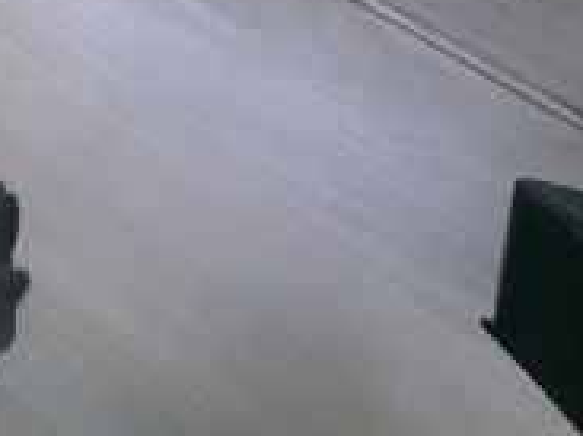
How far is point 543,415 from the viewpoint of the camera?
0.609ft

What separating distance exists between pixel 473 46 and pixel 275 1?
2.24 inches

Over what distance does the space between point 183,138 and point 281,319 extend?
0.058 metres

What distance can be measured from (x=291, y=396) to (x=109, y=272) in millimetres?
60

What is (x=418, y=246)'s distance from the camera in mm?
191

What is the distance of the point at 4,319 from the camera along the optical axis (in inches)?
3.46

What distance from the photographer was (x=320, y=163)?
0.638 ft

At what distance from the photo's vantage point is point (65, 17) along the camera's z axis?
201mm

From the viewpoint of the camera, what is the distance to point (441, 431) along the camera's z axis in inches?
7.27

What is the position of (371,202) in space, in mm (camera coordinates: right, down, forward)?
(21, -5, 193)

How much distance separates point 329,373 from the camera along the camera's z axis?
187 millimetres

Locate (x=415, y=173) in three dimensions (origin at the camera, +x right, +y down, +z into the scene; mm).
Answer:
(33, -12, 194)

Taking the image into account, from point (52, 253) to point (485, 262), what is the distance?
0.118 m

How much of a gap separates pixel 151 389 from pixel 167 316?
2.0cm

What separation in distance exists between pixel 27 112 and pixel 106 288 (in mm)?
58

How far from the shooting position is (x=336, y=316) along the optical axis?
18.9 cm

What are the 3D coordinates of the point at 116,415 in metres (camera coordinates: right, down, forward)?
(-0.048, 0.053, 0.185)

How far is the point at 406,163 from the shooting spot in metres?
0.194
